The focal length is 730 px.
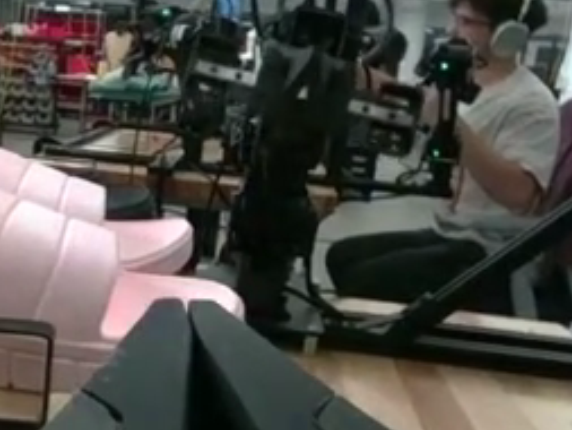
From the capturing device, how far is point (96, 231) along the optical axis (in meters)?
0.29

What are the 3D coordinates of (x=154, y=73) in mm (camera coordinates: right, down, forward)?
(-413, -443, 2264)

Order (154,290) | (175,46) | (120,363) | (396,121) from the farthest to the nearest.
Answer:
(175,46) → (396,121) → (154,290) → (120,363)

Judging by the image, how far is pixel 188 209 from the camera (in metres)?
1.81

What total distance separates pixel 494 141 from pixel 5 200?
6.274 feet

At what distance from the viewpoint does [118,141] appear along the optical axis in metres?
2.21

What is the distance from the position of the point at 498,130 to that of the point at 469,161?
0.354 feet

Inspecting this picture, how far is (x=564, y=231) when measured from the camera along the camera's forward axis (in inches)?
29.56

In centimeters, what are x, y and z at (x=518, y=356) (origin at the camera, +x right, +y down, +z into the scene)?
(22.0, 13.8, 77.8)

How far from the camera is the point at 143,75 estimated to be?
7.447 feet

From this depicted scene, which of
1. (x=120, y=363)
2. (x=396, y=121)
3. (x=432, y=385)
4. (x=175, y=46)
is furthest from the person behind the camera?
(x=175, y=46)

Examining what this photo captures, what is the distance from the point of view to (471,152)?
2.09m

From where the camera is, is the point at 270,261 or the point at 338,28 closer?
the point at 338,28

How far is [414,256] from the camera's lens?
2240mm

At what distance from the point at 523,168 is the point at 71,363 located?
192.5 centimetres

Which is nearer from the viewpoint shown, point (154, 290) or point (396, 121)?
point (154, 290)

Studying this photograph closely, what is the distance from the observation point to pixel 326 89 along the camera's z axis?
23.08 inches

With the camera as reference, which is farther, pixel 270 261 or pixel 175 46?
pixel 175 46

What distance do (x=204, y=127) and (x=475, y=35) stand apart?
0.83 m

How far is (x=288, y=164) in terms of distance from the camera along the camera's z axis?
0.69 meters

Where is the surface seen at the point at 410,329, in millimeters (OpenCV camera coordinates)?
(118, 113, 769)

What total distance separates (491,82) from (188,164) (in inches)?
34.48

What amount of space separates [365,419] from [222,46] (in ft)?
6.05
